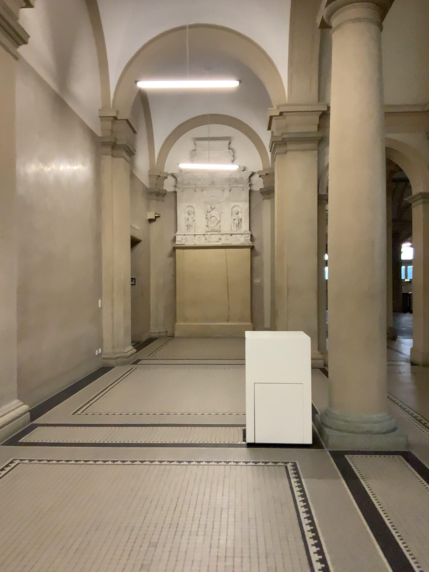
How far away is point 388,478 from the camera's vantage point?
3607mm

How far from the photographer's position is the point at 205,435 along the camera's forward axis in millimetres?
4531

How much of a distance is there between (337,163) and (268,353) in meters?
1.91

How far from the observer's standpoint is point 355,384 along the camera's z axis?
4.41 meters

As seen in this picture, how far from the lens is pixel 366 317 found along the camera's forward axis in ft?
14.5

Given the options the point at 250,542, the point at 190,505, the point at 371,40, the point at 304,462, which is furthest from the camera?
the point at 371,40

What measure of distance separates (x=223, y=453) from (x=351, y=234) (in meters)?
2.29

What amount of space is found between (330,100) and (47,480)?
420 centimetres

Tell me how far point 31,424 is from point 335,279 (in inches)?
132

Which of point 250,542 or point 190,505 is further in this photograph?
point 190,505

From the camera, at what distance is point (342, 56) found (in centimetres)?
455

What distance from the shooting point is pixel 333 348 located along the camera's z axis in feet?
14.9

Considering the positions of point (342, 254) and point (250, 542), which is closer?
point (250, 542)

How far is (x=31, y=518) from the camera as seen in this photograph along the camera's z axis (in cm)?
304

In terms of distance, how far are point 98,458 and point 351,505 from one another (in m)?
2.08

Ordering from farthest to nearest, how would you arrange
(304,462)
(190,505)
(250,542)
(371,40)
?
(371,40) > (304,462) > (190,505) > (250,542)

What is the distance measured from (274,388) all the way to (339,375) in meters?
0.65

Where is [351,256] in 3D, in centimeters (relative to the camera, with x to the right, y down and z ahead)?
(125, -25, 441)

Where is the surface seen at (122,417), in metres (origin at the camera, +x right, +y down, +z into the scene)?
(-0.97, 1.40, 4.97)

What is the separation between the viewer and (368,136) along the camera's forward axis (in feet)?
14.4

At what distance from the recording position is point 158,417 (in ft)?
16.3

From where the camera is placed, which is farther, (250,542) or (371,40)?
(371,40)

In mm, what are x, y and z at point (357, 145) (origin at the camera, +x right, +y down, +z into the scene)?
(1313, -1286, 4395)
